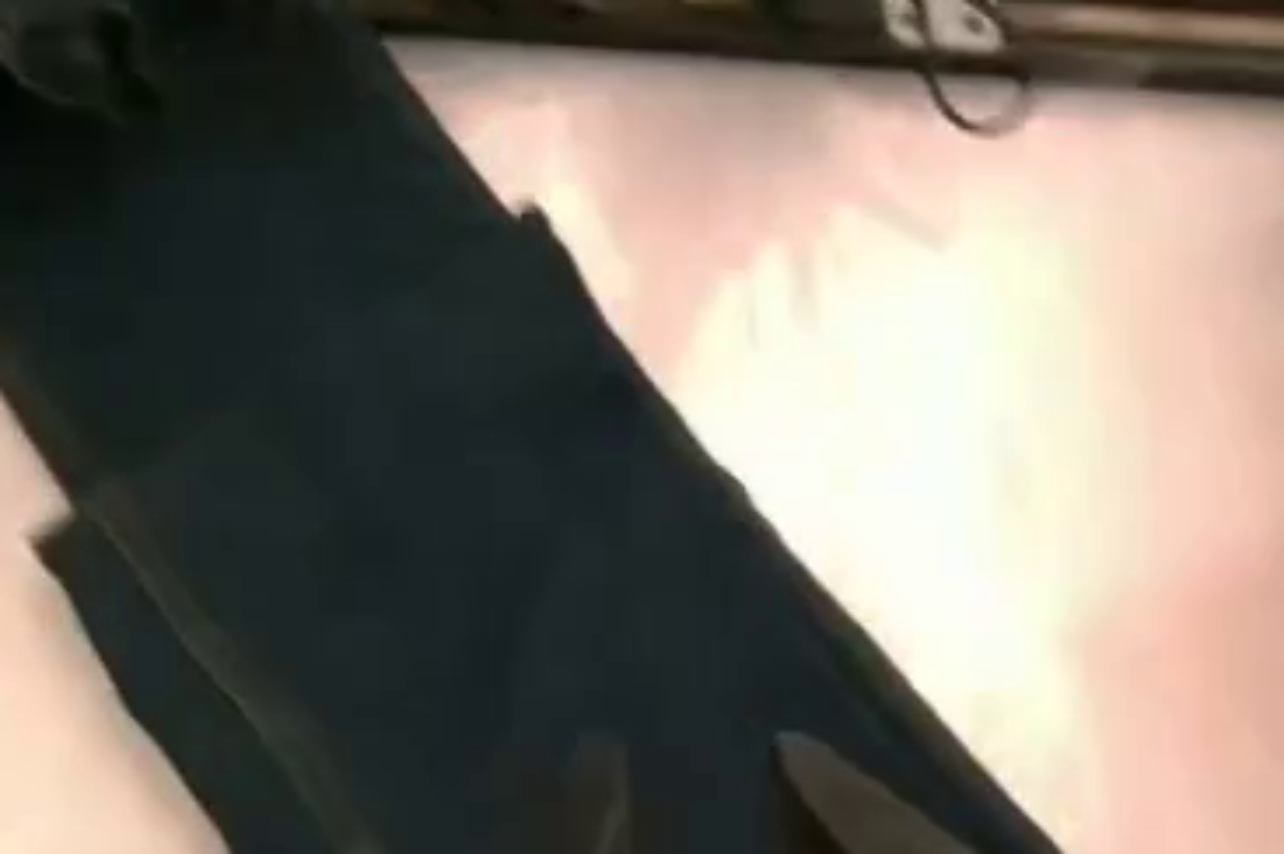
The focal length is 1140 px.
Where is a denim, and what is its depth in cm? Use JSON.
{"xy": [411, 554], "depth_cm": 39.9}
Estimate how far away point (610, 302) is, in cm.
46.2
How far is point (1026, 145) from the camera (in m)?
0.512
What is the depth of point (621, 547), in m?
0.412
